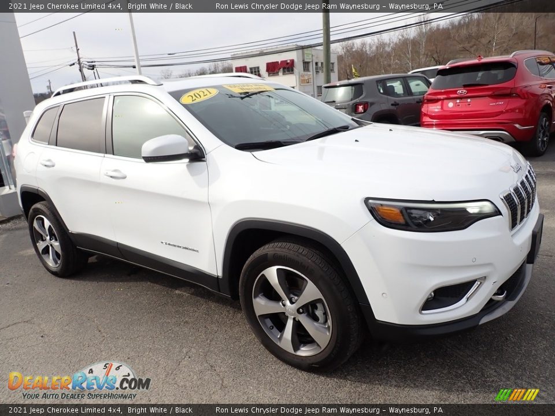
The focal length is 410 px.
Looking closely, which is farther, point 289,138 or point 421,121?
point 421,121

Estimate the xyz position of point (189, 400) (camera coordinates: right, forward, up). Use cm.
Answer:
(-48, 227, -106)

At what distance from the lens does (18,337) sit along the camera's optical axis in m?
3.08

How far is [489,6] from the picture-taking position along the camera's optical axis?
1842 centimetres

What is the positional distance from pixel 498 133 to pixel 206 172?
18.8 ft

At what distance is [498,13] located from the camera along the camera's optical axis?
54.1m

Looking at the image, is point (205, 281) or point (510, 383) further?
point (205, 281)

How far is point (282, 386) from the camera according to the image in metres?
2.29

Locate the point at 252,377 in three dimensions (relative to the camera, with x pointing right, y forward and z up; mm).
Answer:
(-144, 2395, -988)

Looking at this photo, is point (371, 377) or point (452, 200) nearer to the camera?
point (452, 200)

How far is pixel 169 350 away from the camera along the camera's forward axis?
8.95 ft

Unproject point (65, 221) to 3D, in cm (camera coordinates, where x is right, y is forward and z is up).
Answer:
(-190, 367, -12)

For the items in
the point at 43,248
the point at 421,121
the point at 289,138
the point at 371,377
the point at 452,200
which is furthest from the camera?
the point at 421,121

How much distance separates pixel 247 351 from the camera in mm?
2639

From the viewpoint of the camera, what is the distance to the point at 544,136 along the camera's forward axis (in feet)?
23.2

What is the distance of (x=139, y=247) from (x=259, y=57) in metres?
58.2

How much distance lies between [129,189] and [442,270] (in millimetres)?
2148

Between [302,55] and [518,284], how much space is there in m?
55.7

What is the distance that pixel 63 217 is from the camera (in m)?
3.68

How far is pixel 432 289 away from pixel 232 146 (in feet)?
4.65

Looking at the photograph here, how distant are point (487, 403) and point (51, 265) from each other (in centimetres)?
389

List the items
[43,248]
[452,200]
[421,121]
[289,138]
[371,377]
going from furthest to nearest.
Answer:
1. [421,121]
2. [43,248]
3. [289,138]
4. [371,377]
5. [452,200]

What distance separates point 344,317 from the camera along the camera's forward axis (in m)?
2.08
